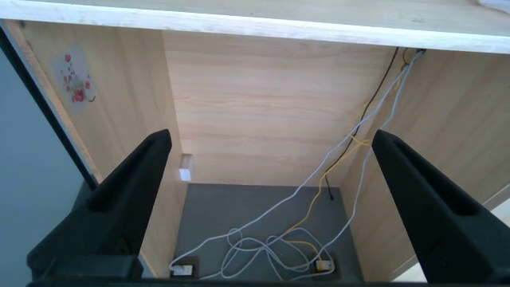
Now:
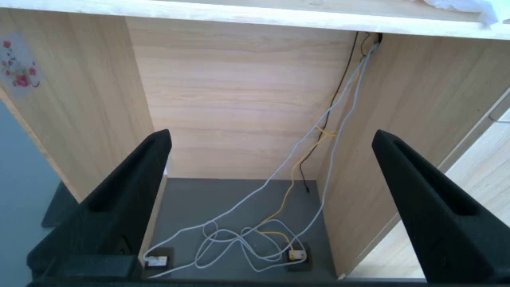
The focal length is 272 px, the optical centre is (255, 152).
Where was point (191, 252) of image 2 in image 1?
[217, 261]
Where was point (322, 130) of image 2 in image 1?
[354, 138]
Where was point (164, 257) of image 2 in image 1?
[189, 267]
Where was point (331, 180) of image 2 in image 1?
[359, 189]
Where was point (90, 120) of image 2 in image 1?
[131, 132]
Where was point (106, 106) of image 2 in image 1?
[144, 116]
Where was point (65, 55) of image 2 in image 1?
[113, 66]
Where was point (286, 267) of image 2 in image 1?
[313, 278]
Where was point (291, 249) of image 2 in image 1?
[319, 259]
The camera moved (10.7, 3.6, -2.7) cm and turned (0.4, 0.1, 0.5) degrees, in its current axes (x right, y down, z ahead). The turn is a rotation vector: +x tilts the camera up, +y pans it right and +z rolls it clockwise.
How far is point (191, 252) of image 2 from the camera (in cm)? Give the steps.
In image 1: (217, 261)
Lens distortion: small
With the camera's turn undone = (217, 261) rotated by (-0.4, -0.1, -0.5) degrees = (217, 264)
Shift in x = 217 - 191 = 26 px
Pixels from centre = 217 - 255 = -38 px
Depth = (focal length * move right - pixels from centre * move ahead) / shift = (272 * 10.7 - (-38) * (-2.7)) / 26 = (2910.4 - 102.6) / 26 = 2807.8 / 26 = 108.0 cm
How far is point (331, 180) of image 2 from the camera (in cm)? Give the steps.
In image 1: (359, 189)
Lens distortion: small
With the camera's turn undone = (359, 189) rotated by (-0.4, -0.1, -0.5) degrees = (359, 190)
Shift in x = 359 - 331 = 28 px
Pixels from centre = 359 - 255 = 104 px
Depth = (focal length * move right - pixels from centre * move ahead) / shift = (272 * 10.7 - 104 * (-2.7)) / 28 = (2910.4 - (-280.8)) / 28 = 3191.2 / 28 = 114.0 cm
